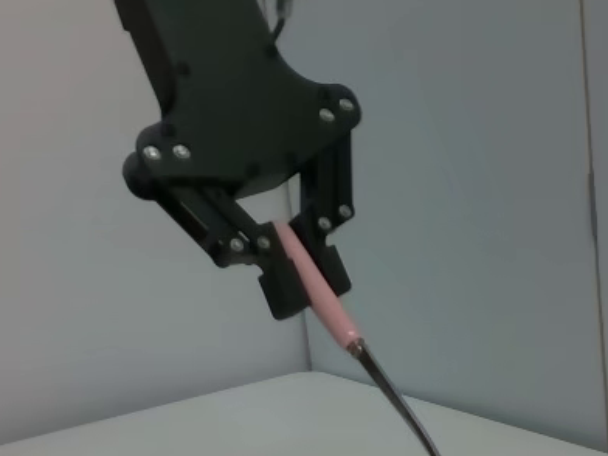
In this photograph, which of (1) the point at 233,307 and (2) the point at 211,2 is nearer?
(2) the point at 211,2

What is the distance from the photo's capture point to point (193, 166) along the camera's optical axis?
1.055 feet

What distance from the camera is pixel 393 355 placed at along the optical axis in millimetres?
869

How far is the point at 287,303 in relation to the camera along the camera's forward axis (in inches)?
12.78

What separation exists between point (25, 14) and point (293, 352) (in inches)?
16.56

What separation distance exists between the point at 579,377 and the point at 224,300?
1.282 feet

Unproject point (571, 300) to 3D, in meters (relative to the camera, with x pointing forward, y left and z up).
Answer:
(0.679, -0.195, -0.053)

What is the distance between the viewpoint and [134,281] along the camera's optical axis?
2.962ft

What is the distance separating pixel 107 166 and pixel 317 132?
1.897 ft

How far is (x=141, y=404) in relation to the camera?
90.7 centimetres

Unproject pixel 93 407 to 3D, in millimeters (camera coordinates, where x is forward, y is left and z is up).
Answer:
(885, 198, -169)

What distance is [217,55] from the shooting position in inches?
13.18

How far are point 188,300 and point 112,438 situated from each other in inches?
6.57

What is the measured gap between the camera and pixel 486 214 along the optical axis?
73.9cm

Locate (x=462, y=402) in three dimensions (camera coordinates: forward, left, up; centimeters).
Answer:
(79.6, -13.6, -15.0)

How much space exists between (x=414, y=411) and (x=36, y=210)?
0.38 metres

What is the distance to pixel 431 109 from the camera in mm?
776

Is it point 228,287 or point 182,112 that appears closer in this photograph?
point 182,112

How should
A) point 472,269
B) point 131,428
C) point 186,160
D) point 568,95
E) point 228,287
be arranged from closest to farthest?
point 186,160 → point 568,95 → point 472,269 → point 131,428 → point 228,287

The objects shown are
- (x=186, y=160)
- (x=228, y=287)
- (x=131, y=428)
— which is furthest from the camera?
(x=228, y=287)

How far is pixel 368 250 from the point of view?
87.7 centimetres

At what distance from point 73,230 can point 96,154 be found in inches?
2.90

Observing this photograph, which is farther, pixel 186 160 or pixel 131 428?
pixel 131 428
